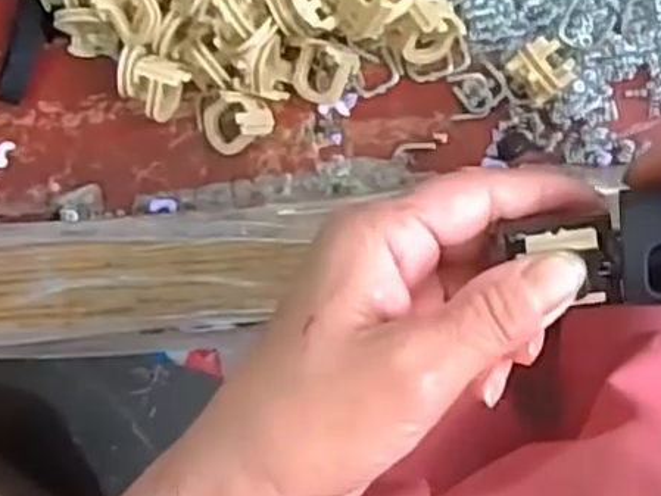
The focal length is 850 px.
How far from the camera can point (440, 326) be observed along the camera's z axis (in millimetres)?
208

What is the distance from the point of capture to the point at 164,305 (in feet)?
1.090

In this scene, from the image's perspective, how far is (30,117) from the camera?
0.356 metres

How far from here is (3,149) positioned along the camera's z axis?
1.163ft

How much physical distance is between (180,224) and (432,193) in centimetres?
13.6

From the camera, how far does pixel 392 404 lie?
0.662ft

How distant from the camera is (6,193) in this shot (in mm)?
356

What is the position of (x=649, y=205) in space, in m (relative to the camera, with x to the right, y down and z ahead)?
(0.081, -0.011, 0.211)

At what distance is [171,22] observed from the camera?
324mm

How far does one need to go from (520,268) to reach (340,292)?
1.81 inches

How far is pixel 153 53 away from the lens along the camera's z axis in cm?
33.5

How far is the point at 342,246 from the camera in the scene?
0.217 metres

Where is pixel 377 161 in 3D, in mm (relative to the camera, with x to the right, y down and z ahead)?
(19, -35, 334)

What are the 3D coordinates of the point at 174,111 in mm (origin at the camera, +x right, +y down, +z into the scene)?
(-63, -56, 345)
